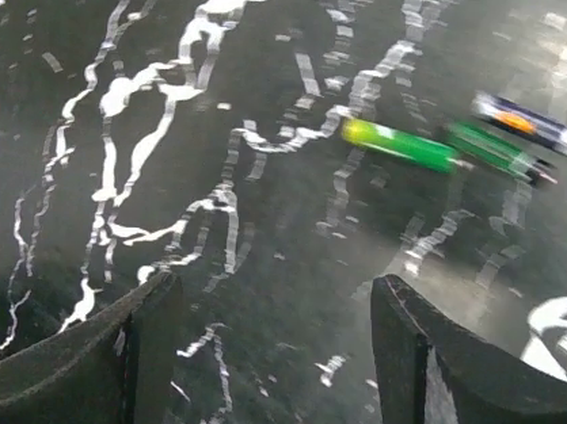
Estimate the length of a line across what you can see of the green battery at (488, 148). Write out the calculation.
True span ≈ 4.3 cm
Opposite edges: (446, 126), (551, 182)
Span in pixels = √((551 − 446)² + (182 − 126)²) = 119 px
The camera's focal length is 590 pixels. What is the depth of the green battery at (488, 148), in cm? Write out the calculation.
Distance = focal length × true span / span in pixels = 590 × 4.3 / 119 = 21.3 cm
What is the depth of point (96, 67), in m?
0.279
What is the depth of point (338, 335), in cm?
25.5
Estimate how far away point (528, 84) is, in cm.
21.2
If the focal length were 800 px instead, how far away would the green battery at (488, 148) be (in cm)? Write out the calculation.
Distance = focal length × true span / span in pixels = 800 × 4.3 / 119 = 28.9 cm
